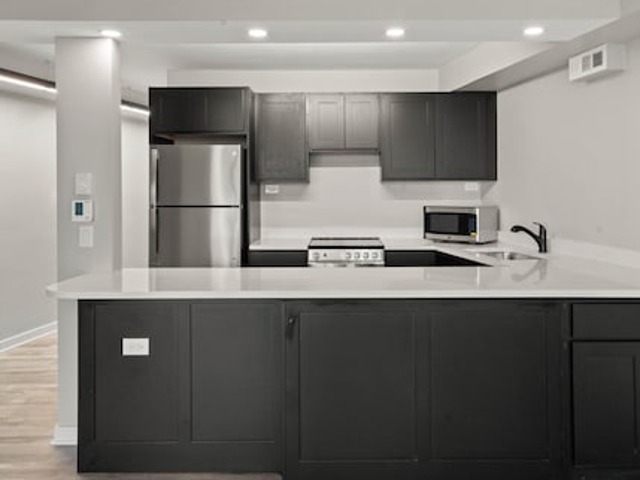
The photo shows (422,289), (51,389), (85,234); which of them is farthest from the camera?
(51,389)

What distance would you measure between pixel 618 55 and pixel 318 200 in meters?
2.91

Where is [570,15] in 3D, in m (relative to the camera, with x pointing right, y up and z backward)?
(1.26, 1.12, -2.94)

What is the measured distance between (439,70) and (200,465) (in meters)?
3.90

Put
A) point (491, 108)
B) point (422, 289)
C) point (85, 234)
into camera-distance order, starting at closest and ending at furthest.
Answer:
point (422, 289)
point (85, 234)
point (491, 108)

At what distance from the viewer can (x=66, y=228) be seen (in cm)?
357

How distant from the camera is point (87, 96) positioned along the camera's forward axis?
11.5 feet

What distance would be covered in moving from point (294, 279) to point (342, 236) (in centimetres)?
260

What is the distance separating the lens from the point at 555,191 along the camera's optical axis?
419 cm

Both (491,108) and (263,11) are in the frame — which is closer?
(263,11)

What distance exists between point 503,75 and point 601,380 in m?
2.51

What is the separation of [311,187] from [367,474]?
10.8 feet

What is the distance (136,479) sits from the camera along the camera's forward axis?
114 inches

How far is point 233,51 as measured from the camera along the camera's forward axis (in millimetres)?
4734

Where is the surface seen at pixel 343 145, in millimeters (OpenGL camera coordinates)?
(209, 820, -5202)

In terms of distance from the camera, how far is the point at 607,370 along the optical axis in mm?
2633

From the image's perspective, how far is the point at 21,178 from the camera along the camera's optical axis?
5550 mm

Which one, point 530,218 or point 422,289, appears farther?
point 530,218

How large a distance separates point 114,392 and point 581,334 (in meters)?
2.14

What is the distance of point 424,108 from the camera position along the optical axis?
5.11m

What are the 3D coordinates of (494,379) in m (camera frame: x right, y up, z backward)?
(0.77, -0.62, -2.67)

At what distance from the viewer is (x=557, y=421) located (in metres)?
2.65

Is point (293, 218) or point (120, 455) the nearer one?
point (120, 455)
